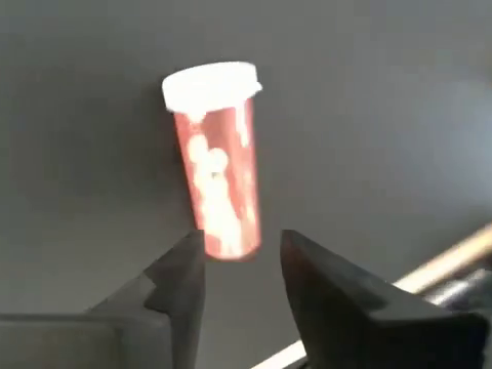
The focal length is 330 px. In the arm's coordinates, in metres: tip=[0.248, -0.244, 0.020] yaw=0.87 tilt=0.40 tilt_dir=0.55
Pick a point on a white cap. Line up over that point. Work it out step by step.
White cap: at (209, 87)
Spot straight below the gripper: (227, 231)
Error right in the picture ≈ -0.002 m
Error up in the picture ≈ 0.048 m
Picture right, in the arm's axes = (cos(yaw), sin(yaw)) = (cos(0.87), sin(0.87)) = (0.645, 0.764)
Picture up, in the arm's axes = (-sin(yaw), cos(yaw)) = (-0.764, 0.645)
Move = error right × picture right + error up × picture up = -0.002 × (0.645, 0.764) + 0.048 × (-0.764, 0.645) = (-0.038, 0.029) m
Target = tip + move = (0.248, -0.244) + (-0.038, 0.029) = (0.210, -0.215) m
Distance to move = √((-0.038)² + 0.029²) = 0.048 m
Already lined up (within 0.02 m)? 0.048 ≥ 0.02, so no
